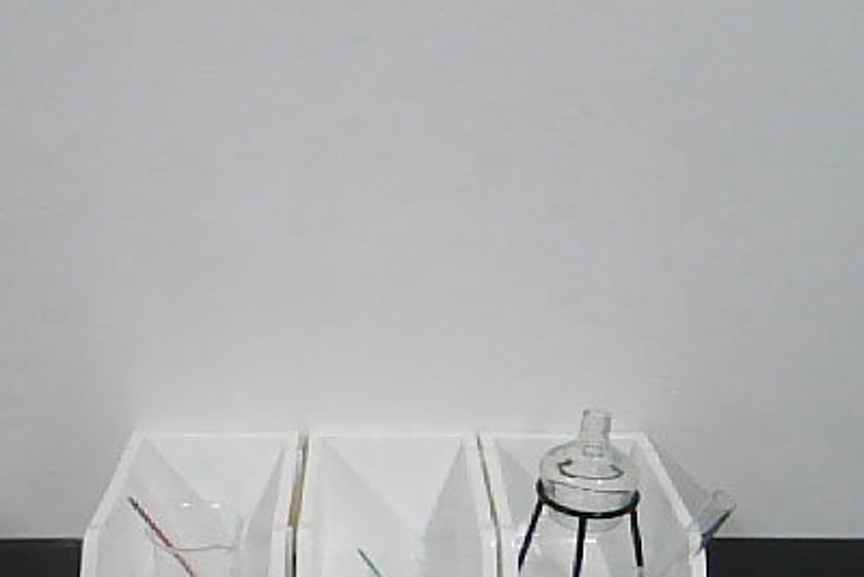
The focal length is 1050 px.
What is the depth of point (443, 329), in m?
0.944
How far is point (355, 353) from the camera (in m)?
0.956
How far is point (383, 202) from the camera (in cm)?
89.9
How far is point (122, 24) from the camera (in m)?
0.842
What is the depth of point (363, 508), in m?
1.008
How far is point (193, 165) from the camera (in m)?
0.884
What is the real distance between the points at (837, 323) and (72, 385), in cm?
69.7
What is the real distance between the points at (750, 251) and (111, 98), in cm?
56.2
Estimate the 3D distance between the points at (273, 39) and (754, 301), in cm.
47.6
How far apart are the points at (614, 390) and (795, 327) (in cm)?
17.1
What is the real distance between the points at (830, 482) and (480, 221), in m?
0.433
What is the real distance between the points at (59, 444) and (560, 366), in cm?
47.2
